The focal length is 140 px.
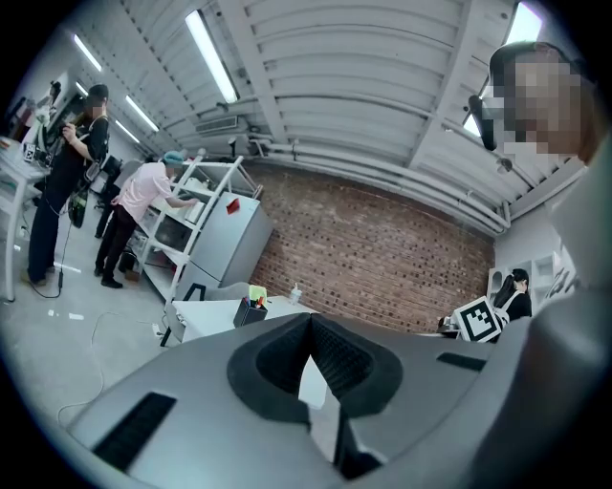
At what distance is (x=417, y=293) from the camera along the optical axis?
1456mm

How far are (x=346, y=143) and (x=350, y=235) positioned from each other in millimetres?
1342

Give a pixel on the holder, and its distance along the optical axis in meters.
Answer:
[251, 311], 0.490 meters

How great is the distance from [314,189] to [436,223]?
1841 millimetres

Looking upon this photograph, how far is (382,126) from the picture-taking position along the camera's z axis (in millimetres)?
1346

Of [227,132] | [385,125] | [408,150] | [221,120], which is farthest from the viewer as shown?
[227,132]

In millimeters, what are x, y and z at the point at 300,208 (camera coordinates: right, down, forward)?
(-111, -488, 1960)

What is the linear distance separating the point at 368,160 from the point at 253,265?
1.888 meters

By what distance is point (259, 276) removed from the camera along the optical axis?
175.9 cm

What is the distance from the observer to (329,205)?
6.293ft

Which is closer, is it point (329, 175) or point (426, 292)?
point (426, 292)

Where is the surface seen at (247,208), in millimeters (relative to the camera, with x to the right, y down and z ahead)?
(-602, -346, 1333)

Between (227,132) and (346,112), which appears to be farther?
(227,132)

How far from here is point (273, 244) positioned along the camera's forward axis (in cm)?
185.9

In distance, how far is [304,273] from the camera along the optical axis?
1.704m

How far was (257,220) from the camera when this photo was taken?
56.24 inches

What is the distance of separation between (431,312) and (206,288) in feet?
7.954

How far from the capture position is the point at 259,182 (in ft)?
7.213
